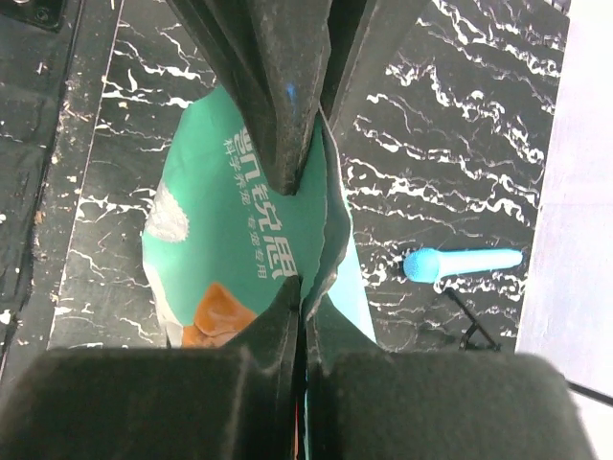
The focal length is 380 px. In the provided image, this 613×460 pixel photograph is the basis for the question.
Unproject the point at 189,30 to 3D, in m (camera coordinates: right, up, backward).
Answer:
(-0.031, 0.054, -0.099)

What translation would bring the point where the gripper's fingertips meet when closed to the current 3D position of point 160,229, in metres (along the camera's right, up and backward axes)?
(-0.082, 0.022, -0.064)

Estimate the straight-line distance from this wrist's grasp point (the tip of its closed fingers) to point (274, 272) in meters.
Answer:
0.01

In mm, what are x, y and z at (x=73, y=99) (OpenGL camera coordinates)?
(-239, 138, -380)

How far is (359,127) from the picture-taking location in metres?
0.51

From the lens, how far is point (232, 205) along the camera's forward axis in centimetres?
16.3

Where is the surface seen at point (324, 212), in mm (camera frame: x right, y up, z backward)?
(5, 6, -108)

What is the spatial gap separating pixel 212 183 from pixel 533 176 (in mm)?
672

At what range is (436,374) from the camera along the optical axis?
33 millimetres

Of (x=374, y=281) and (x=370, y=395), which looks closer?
(x=370, y=395)

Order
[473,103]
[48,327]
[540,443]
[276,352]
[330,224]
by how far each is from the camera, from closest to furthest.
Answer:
[540,443] → [276,352] → [330,224] → [48,327] → [473,103]

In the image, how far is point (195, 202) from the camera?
0.18 meters

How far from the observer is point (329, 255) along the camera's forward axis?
0.11 metres

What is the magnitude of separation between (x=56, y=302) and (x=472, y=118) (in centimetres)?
62.2

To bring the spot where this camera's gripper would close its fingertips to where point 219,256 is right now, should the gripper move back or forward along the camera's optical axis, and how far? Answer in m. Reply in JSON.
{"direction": "forward", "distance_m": 0.037}

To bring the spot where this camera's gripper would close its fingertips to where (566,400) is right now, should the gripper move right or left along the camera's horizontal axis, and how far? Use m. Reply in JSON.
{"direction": "right", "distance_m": 0.024}

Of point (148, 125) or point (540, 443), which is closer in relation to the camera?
point (540, 443)

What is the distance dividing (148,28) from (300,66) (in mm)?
413

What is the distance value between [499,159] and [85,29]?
610mm

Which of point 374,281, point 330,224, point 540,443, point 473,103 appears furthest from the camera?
point 473,103

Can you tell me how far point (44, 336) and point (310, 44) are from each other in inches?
16.91

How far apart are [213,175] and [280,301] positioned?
7.8cm

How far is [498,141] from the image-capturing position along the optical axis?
0.63 meters

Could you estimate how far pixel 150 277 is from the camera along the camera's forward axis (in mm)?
247

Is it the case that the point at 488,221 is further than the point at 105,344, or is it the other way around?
the point at 488,221

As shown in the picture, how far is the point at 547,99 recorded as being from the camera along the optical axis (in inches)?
26.51

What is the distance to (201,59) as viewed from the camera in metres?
0.42
